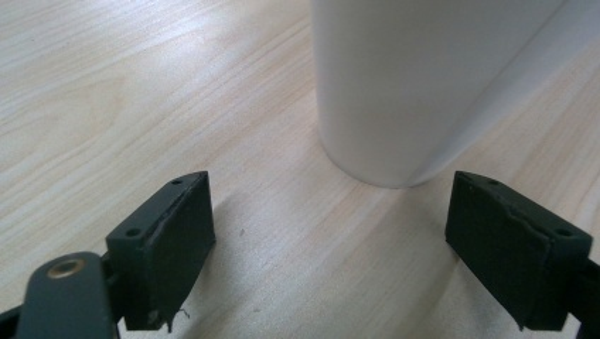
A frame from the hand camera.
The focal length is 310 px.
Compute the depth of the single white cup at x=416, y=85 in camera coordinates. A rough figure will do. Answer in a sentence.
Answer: Relative to the camera, the single white cup at x=416, y=85 sits at a depth of 0.07 meters.
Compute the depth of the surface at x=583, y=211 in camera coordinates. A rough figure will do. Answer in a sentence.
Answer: Relative to the camera, the surface at x=583, y=211 sits at a depth of 0.10 meters.
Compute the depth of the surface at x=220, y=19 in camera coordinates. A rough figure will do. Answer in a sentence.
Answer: Relative to the camera, the surface at x=220, y=19 sits at a depth of 0.16 meters.
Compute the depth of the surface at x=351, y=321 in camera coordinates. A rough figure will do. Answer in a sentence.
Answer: Relative to the camera, the surface at x=351, y=321 sits at a depth of 0.09 meters.
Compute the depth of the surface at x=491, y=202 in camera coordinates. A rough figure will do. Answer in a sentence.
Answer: Relative to the camera, the surface at x=491, y=202 sits at a depth of 0.07 meters.
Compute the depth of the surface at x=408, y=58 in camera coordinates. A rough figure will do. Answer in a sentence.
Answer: Relative to the camera, the surface at x=408, y=58 sits at a depth of 0.06 meters.
